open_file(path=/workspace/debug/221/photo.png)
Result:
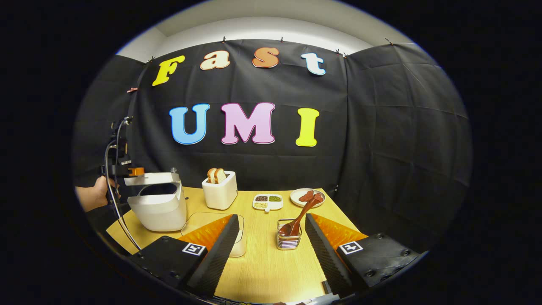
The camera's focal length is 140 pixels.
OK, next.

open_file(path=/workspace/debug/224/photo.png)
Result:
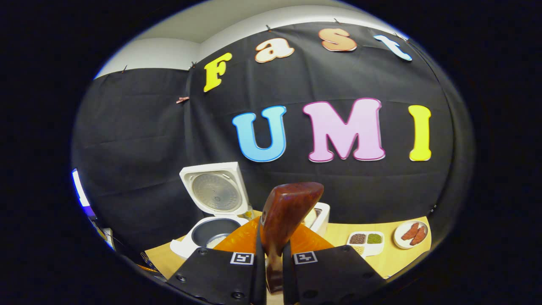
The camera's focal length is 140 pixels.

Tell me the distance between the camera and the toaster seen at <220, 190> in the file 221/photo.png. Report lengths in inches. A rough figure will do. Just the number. 22
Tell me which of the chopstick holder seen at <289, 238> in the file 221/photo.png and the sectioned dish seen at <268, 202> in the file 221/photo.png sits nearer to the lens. chopstick holder
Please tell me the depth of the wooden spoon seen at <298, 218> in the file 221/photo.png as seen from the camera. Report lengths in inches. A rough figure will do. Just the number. 15
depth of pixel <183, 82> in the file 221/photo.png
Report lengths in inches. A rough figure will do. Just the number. 27
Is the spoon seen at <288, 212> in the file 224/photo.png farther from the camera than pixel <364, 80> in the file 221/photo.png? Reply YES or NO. NO.
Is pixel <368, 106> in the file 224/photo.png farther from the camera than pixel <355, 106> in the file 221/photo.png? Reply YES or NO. NO.
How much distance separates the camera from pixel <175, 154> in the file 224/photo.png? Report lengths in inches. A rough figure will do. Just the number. 34
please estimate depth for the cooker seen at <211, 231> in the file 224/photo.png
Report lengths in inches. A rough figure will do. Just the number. 17
